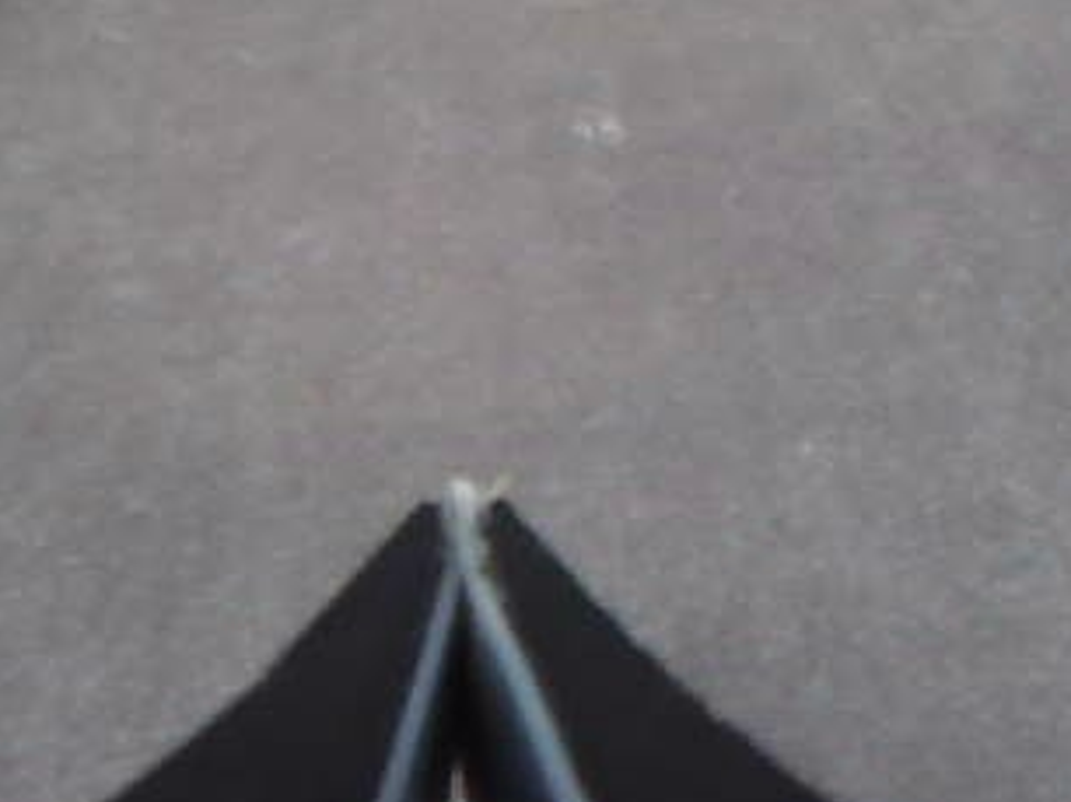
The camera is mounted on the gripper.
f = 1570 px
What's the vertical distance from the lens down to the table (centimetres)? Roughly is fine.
21

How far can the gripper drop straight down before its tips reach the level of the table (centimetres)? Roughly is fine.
11

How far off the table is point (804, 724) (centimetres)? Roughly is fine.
0

